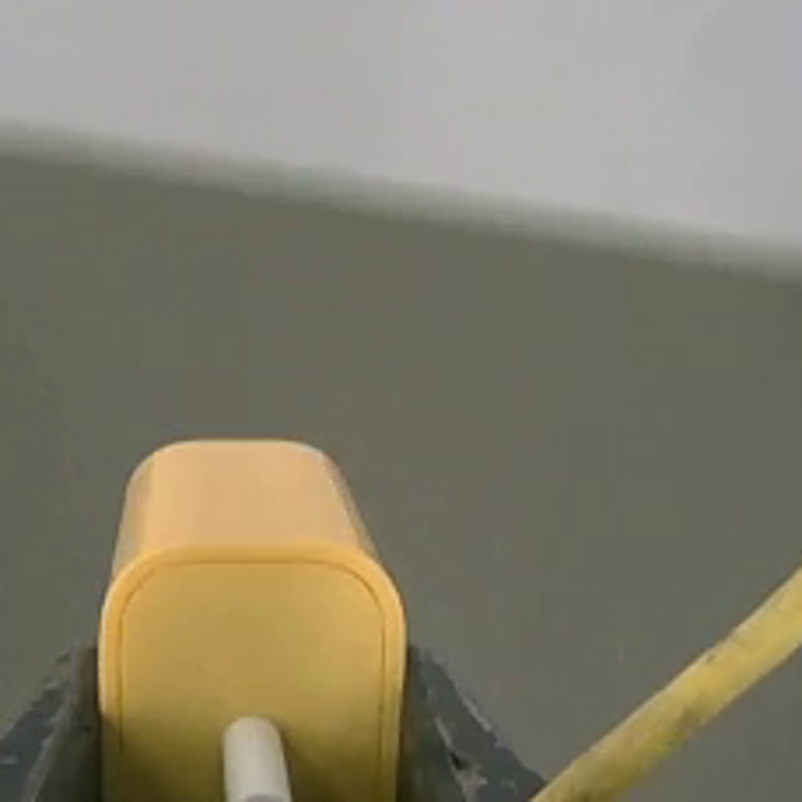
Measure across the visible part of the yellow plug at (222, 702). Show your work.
Real size ≈ 2.7 cm
Endpoints: (103, 702), (401, 702)
Size in pixels = 401 − 103 = 298 px
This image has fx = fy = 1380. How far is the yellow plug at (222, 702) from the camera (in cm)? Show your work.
Distance = focal length × real size ÷ size in pixels = 1380 × 2.7 ÷ 298 = 12.5 cm
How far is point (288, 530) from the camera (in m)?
0.126
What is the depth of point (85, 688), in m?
0.128
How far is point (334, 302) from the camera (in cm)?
57.8
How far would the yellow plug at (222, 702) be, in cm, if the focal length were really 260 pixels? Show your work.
Distance = focal length × real size ÷ size in pixels = 260 × 2.7 ÷ 298 = 2.4 cm
